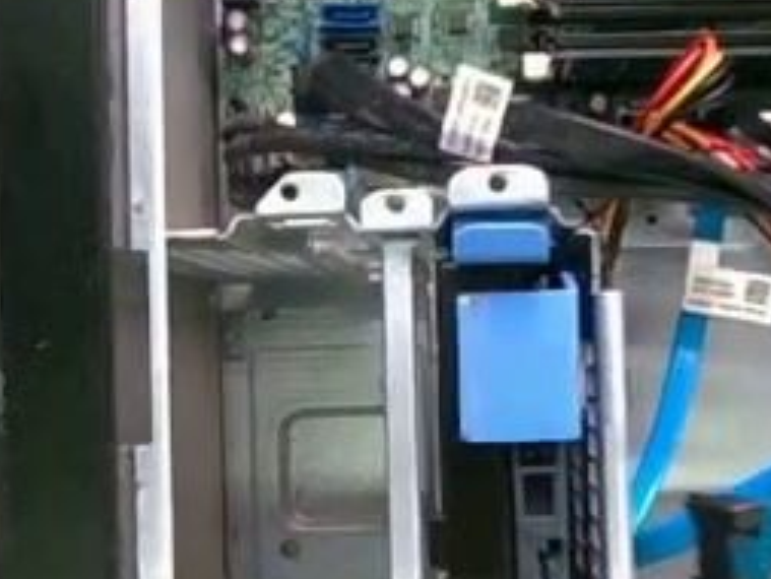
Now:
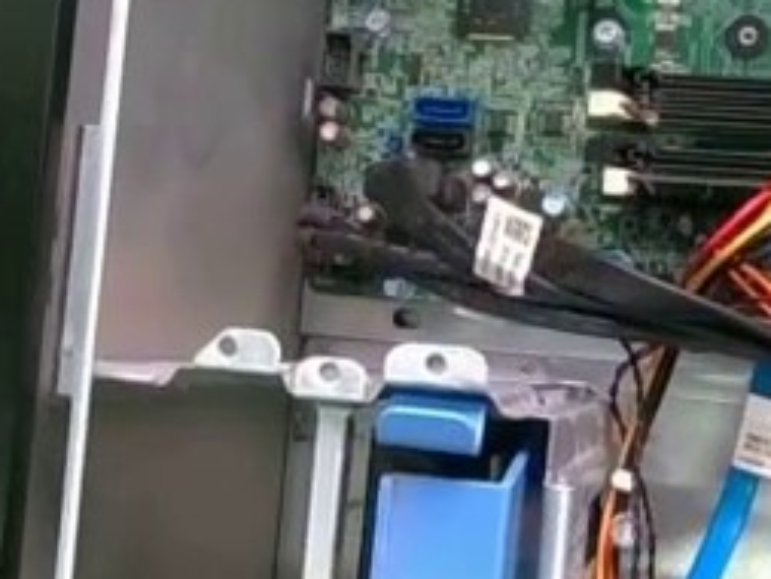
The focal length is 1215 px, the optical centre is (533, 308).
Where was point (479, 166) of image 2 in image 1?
[394, 66]
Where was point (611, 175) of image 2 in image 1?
[530, 59]
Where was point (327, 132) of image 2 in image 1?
[237, 46]
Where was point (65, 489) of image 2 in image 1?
[150, 343]
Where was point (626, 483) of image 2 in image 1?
hidden
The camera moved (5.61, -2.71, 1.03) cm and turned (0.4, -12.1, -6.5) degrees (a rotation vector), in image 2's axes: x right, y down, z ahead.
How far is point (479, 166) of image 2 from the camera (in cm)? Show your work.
Match in image 1: (394, 66)
Lens distortion: small
Without the rotation = (394, 66) rotated by (-0.4, 12.1, 6.5) degrees = (679, 75)
Shift in x = 679 - 479 = 200 px
Pixels from centre = 679 - 533 = 146 px
Depth = (focal length * move right - pixels from centre * move ahead) / shift = (1215 * 5.61 - 146 * 1.03) / 200 = (6816.15 - 150.38) / 200 = 6665.77 / 200 = 33.3 cm
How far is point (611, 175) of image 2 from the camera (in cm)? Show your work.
Match in image 1: (530, 59)
Lens distortion: small
Without the rotation = (530, 59) rotated by (-0.4, 12.1, 6.5) degrees = (818, 78)
Shift in x = 818 - 611 = 207 px
Pixels from centre = 818 - 533 = 285 px
Depth = (focal length * move right - pixels from centre * move ahead) / shift = (1215 * 5.61 - 285 * 1.03) / 207 = (6816.15 - 293.55) / 207 = 6522.6 / 207 = 31.5 cm
